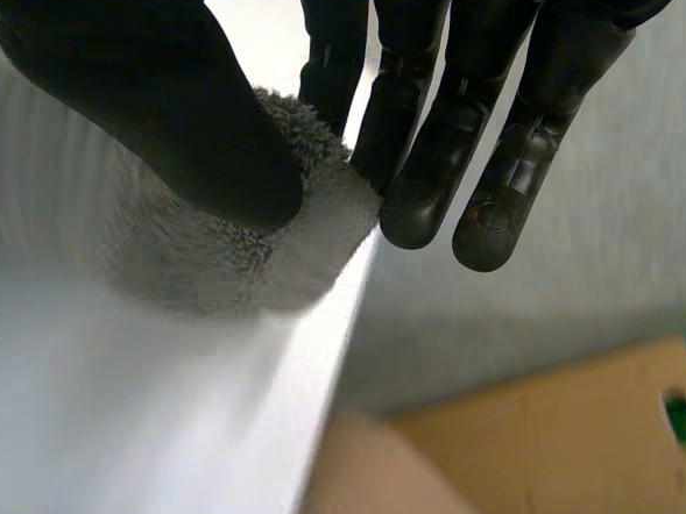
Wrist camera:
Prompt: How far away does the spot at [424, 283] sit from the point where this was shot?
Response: 80.5 cm

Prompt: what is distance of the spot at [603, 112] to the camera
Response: 57.3 cm

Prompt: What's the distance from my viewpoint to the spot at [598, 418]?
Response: 70.6 cm

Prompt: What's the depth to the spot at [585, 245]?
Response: 68.8 cm

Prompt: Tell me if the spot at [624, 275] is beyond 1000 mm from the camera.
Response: no

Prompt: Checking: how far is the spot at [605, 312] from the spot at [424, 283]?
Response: 29.7 cm

